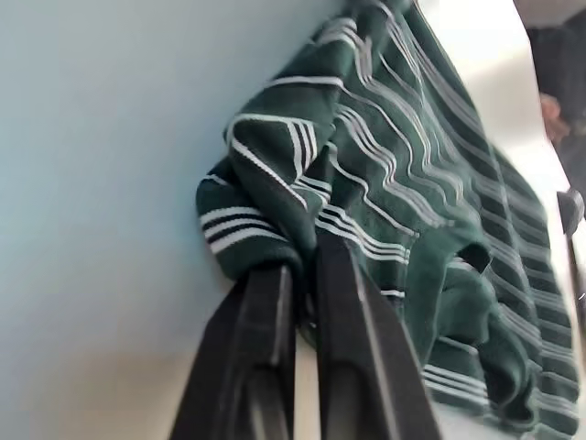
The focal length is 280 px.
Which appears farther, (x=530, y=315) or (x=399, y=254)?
(x=530, y=315)

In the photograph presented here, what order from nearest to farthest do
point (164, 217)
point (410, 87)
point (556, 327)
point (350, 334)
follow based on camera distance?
point (350, 334), point (164, 217), point (410, 87), point (556, 327)

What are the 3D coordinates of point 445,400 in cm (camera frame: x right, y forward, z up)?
(8.2, 15.4, -9.2)

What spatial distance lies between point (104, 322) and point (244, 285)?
0.040 meters

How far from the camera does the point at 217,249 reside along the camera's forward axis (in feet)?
0.265

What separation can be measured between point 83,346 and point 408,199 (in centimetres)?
15.6

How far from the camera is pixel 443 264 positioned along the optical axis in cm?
15.9

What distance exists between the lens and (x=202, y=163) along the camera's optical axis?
0.089 meters

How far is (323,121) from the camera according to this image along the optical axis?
0.369 ft

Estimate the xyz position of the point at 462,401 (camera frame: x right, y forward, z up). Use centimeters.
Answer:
(9.5, 15.9, -9.5)

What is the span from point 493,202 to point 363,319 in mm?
249

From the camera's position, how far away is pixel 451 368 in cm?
15.4

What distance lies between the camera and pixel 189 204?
0.085 m

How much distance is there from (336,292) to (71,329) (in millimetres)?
66

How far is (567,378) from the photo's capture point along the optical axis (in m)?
0.245

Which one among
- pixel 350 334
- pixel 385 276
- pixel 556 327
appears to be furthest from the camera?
pixel 556 327

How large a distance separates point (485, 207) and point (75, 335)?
286mm

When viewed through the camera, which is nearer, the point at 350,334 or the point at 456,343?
the point at 350,334

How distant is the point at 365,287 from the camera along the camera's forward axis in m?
0.066

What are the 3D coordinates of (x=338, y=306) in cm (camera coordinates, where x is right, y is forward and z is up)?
(0.9, 6.2, -1.6)

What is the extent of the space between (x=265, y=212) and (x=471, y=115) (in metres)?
0.244

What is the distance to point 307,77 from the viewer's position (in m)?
0.114
